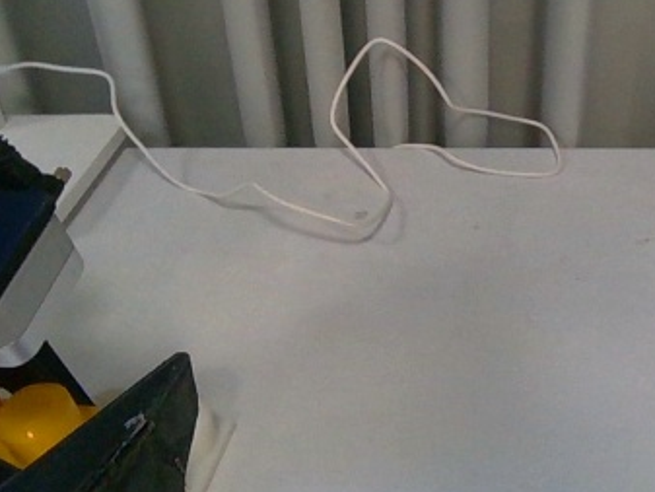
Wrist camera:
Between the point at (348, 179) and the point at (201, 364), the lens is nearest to the point at (201, 364).
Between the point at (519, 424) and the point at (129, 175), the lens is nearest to the point at (519, 424).
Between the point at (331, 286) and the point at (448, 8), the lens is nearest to the point at (331, 286).
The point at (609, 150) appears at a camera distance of 55.9 cm.
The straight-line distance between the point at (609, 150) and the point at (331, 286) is 25.2 cm.
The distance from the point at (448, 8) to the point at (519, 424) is 31.6 cm.
